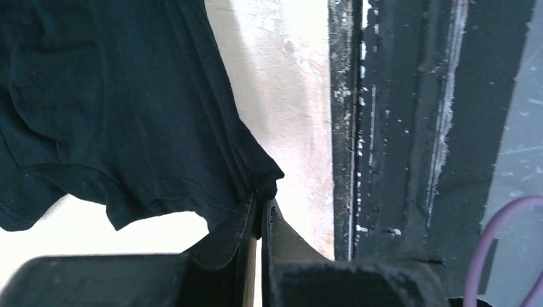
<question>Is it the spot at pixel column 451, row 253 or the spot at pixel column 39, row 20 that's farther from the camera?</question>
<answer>The spot at pixel column 451, row 253.</answer>
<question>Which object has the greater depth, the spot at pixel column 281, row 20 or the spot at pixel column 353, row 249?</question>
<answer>The spot at pixel column 353, row 249.</answer>
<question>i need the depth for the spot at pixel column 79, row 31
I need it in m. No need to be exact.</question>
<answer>0.18 m.</answer>
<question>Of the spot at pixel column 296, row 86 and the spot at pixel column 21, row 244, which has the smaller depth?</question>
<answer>The spot at pixel column 296, row 86.</answer>
